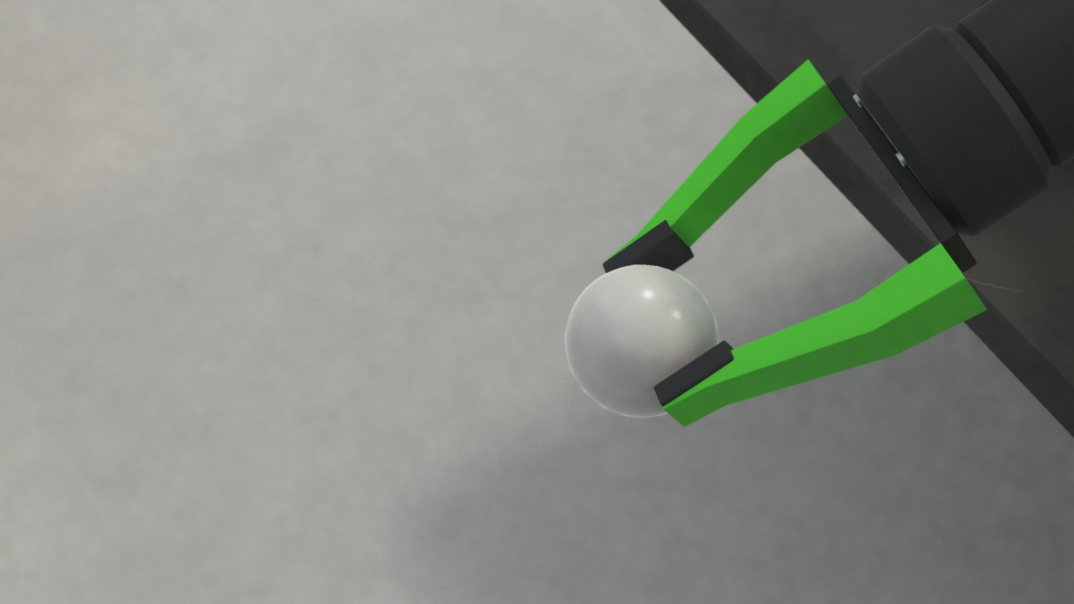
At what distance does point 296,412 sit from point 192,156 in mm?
391

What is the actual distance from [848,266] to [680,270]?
0.626 ft

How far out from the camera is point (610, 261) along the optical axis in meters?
0.48

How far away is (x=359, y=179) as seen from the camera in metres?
1.50

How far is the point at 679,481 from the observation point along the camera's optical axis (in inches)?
50.43

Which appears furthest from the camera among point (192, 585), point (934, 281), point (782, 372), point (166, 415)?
point (166, 415)

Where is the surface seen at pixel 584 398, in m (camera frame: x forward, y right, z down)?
(1.335, 0.051, 0.104)

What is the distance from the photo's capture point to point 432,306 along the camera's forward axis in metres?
1.40

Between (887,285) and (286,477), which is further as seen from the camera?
(286,477)

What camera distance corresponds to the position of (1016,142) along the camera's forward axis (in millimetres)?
394

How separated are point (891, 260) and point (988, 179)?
105.4 cm

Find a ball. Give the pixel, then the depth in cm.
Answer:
(636, 336), 43.5 cm

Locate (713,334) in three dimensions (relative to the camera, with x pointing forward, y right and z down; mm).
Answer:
(450, 63, 12)

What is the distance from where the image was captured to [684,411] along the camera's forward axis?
0.43 m

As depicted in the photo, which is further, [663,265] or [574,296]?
[574,296]

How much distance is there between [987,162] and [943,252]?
33 millimetres

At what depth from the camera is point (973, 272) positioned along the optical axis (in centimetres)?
65.3

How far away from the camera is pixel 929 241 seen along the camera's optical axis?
2.181 ft
